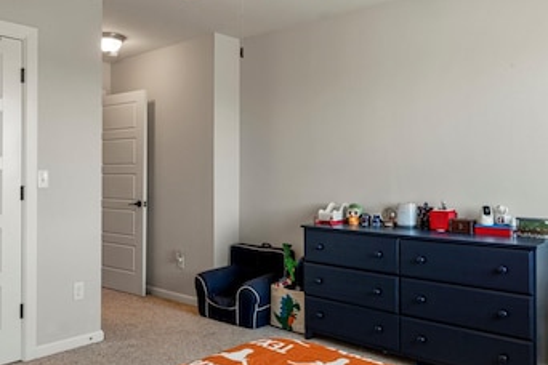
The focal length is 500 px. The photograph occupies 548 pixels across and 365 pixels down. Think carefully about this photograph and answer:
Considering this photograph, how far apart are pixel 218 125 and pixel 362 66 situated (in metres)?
1.43

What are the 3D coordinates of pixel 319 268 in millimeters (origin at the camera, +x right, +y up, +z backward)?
(324, -620, -3675)

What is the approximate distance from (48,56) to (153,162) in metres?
1.95

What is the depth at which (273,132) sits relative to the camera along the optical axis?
180 inches

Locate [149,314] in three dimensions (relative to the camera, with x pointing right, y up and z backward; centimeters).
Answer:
(-110, -117, -438)

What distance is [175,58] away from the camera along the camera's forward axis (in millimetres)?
4887

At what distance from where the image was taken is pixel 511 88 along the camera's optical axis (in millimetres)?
3299

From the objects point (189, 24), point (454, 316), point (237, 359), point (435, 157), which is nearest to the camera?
point (237, 359)

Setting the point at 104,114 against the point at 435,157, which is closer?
the point at 435,157

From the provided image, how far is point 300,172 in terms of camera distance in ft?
14.4

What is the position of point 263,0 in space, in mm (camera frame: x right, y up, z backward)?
(-85, 1377, -3751)

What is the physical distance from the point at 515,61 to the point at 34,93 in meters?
3.16

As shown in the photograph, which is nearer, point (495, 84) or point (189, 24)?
point (495, 84)

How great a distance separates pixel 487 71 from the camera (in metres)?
3.39

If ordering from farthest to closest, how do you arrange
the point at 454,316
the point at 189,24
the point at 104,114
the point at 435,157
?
the point at 104,114 → the point at 189,24 → the point at 435,157 → the point at 454,316

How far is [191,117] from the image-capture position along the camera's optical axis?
4763 mm

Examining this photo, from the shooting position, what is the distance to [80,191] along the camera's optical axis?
11.7 ft

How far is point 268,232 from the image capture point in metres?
4.65

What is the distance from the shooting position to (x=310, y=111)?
4.31m

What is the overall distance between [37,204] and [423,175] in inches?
107

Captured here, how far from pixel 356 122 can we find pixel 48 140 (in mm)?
2316

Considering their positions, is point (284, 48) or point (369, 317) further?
point (284, 48)

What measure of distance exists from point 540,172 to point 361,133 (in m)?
1.29
